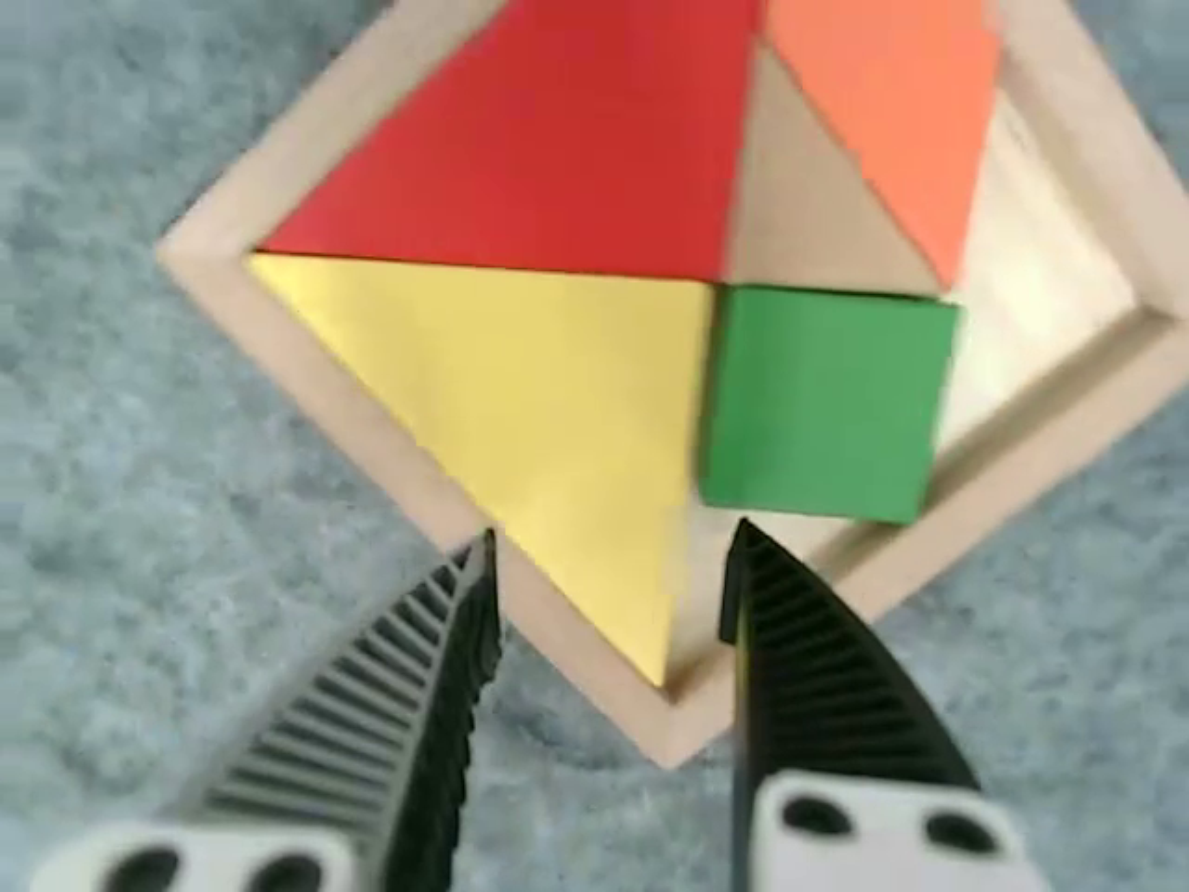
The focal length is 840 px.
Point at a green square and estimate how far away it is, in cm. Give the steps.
Position in the image: (823, 400)
Edge pixels: (703, 391), (938, 413)
Apparent size = sqrt((938 - 703)^2 + (413 - 391)^2) = 236 px
Real size: about 3.7 cm
Depth = focal length * real size / apparent size = 840 * 3.7 / 236 = 13.2 cm
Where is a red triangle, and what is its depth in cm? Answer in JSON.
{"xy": [537, 138], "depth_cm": 12.3}
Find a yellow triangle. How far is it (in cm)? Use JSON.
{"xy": [530, 389], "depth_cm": 13.3}
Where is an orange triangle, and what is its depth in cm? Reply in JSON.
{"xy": [894, 103], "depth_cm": 12.2}
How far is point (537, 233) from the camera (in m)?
0.126
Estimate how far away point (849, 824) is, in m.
0.074
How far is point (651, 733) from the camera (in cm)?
15.2
